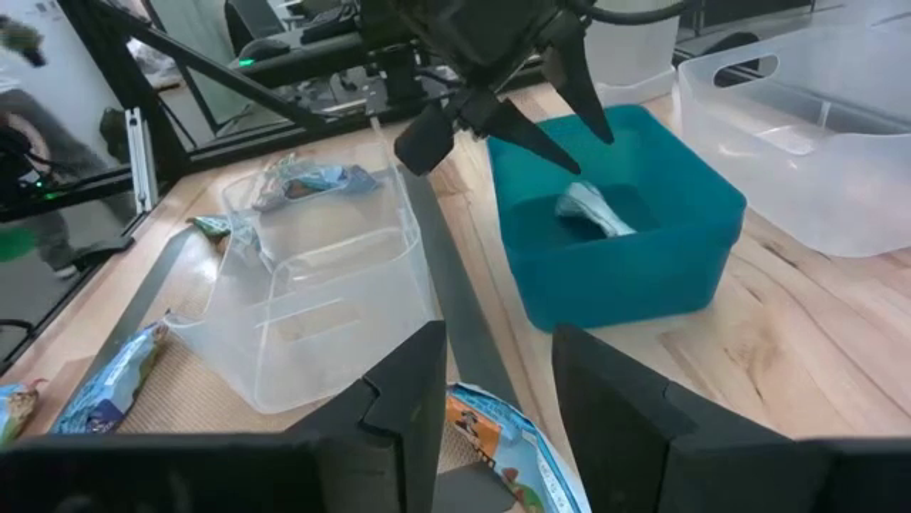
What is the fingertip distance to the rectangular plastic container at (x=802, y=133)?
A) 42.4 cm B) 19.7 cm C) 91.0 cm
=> A
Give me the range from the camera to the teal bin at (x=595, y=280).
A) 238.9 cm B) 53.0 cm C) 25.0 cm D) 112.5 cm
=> C
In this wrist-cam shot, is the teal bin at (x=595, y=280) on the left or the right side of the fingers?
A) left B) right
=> B
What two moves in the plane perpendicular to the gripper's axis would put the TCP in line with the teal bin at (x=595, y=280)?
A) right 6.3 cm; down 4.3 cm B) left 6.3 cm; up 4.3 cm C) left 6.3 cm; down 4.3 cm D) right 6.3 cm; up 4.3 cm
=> A
